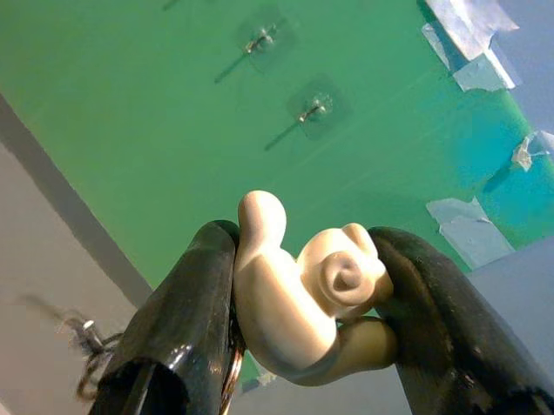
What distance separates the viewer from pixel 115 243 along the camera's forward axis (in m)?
0.482

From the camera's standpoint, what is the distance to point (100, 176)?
0.442 meters

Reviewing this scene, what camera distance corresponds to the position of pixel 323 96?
35.2 cm

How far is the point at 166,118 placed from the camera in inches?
15.60

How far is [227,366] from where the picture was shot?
7.3 centimetres

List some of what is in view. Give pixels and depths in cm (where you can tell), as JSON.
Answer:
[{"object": "metal key ring", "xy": [233, 381]}, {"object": "cream-coloured rubbery figurine charm", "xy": [303, 291], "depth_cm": 7.4}]

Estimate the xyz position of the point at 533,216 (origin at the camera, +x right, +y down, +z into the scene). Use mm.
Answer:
(252, 9, 343)

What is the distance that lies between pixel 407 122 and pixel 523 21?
127mm

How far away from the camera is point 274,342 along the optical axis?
71 mm

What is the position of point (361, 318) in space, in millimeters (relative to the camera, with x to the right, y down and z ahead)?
(19, 25, 79)

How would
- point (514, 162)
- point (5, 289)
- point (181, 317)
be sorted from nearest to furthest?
point (181, 317) → point (514, 162) → point (5, 289)

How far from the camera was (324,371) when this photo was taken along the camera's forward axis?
0.073 m

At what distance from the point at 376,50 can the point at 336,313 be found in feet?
1.040

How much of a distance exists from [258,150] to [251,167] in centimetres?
2.1

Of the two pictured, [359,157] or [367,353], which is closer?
[367,353]

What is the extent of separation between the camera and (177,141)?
40.1 cm

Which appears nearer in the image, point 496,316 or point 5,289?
point 496,316

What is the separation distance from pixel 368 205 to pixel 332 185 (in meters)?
0.043
